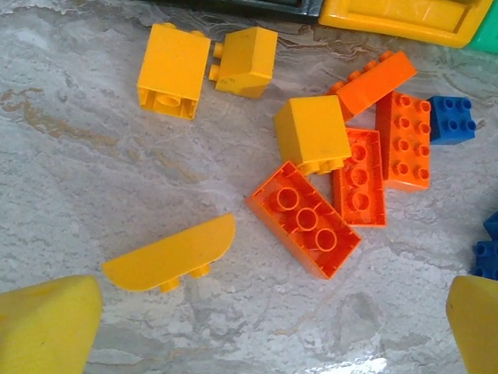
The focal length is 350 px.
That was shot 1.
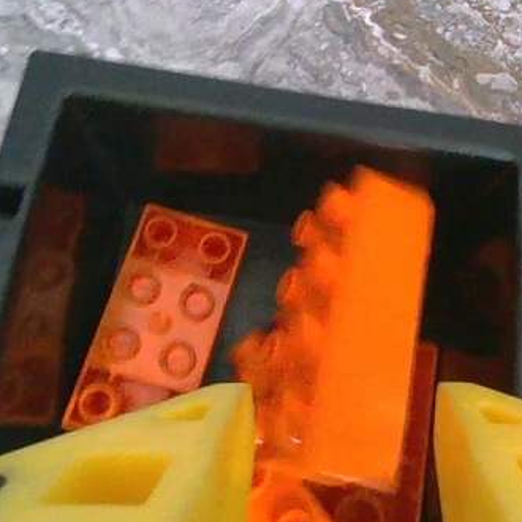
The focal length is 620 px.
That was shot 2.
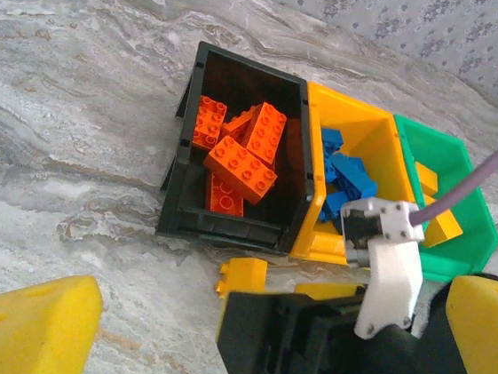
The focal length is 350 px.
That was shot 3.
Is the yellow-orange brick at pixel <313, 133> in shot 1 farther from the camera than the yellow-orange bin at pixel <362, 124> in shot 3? Nope
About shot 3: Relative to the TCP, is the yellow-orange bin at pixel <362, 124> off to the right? Yep
